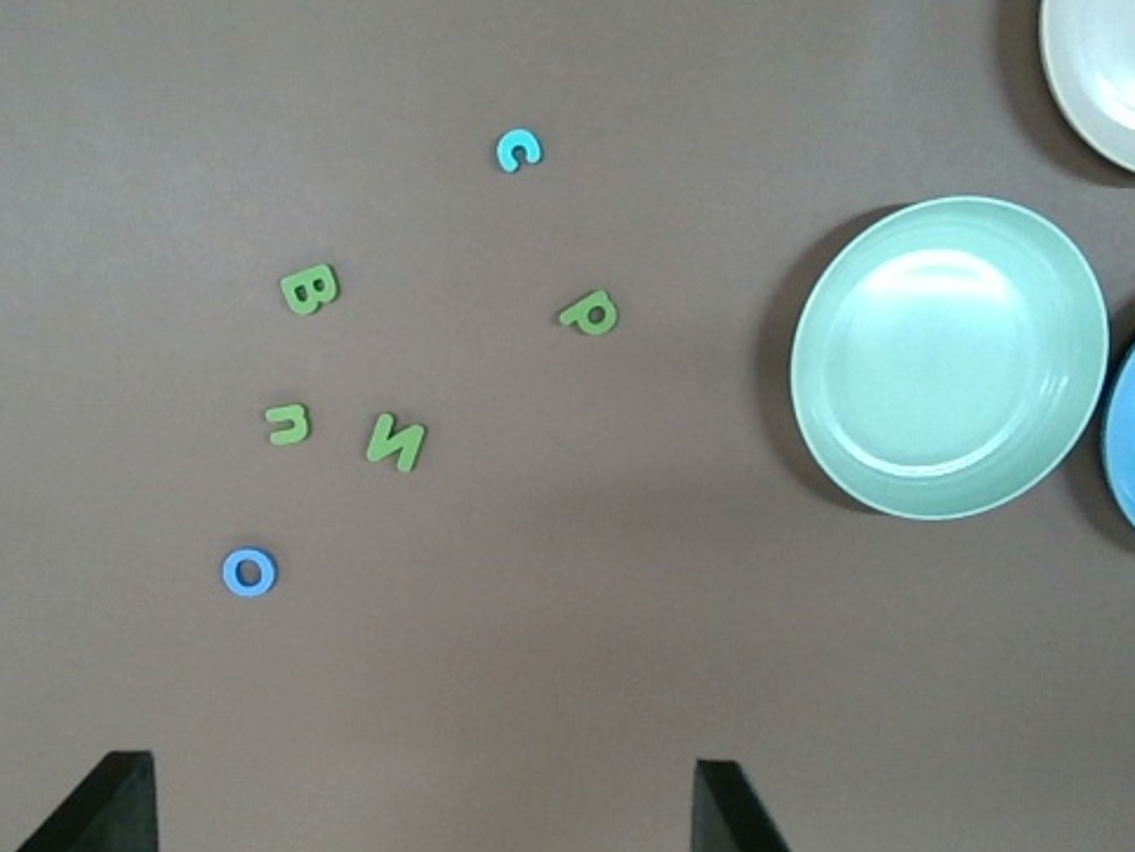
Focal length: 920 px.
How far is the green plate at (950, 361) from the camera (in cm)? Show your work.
Real size ≈ 19.7 cm
Opposite edges: (950, 198), (950, 516)
Size in pixels = 516 − 198 = 318 px
Distance = focal length × real size ÷ size in pixels = 920 × 19.7 ÷ 318 = 57.0 cm
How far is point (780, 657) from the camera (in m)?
0.62
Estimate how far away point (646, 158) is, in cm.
54.9
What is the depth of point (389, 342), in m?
0.57
